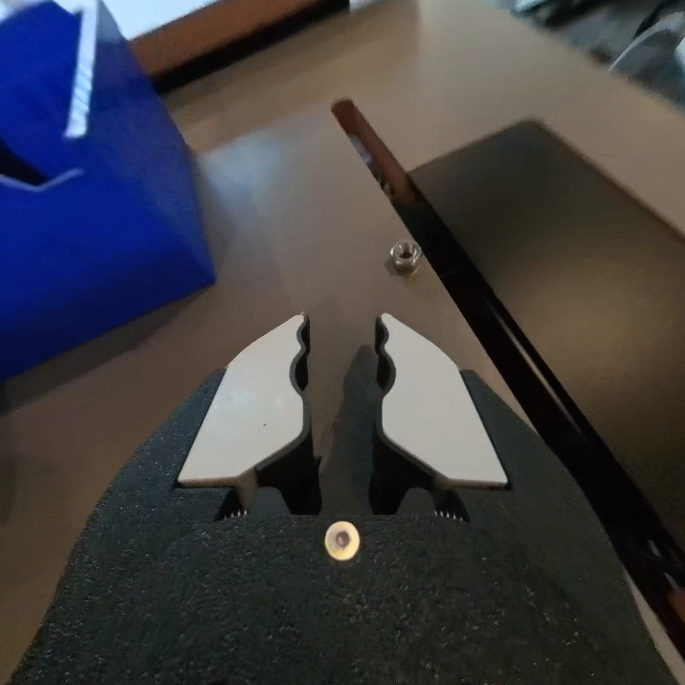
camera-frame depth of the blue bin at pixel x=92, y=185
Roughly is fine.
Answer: 0.12 m
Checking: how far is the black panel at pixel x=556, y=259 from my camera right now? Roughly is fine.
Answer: 0.16 m
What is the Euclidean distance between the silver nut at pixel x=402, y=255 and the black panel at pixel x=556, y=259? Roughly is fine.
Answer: 0.08 m
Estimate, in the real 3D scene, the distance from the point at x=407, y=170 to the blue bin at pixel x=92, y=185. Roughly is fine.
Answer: 0.18 m
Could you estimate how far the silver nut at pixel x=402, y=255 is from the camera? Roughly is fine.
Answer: 0.18 m
